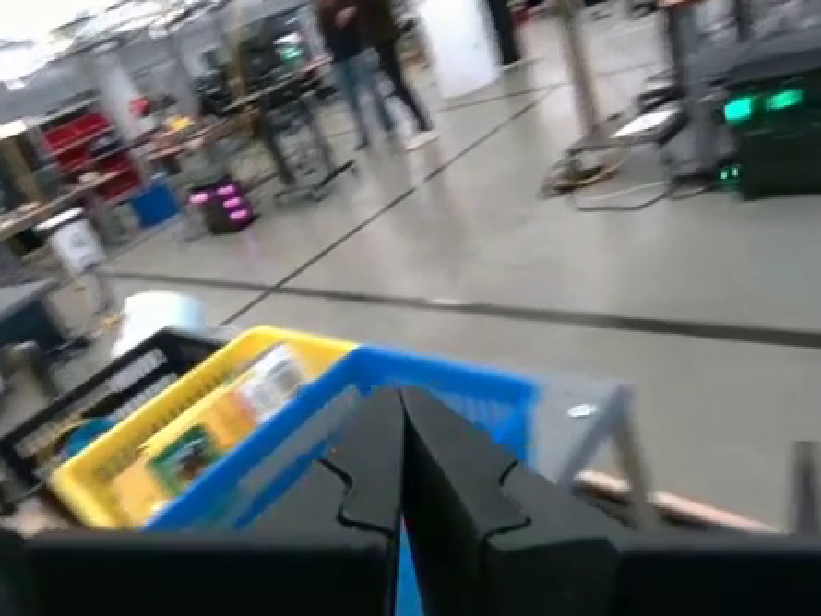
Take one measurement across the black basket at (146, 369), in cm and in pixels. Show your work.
Real size ~ 15.6 cm
Edges: (8, 469), (200, 338)
Apparent size = sqrt((200 - 8)**2 + (469 - 338)**2) = 232 px
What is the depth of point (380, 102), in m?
4.904
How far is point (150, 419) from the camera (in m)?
0.358
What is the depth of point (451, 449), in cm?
7.8
